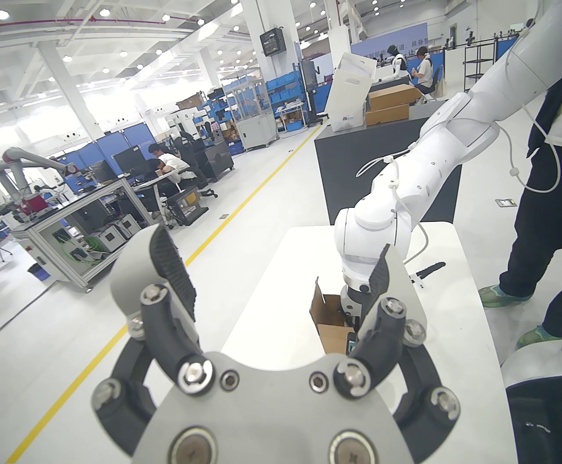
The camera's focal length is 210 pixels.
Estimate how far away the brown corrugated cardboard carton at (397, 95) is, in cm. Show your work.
Real size ≈ 22.8 cm
Edge pixels: (370, 102), (418, 90)
Size in the image = sqrt((418 - 370)^2 + (102 - 90)^2) = 49 px
Depth = focal length * real size / size in the image = 210 * 22.8 / 49 = 97.7 cm
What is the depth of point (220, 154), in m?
4.642
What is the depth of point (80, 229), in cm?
271.3
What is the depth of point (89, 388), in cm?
132.2
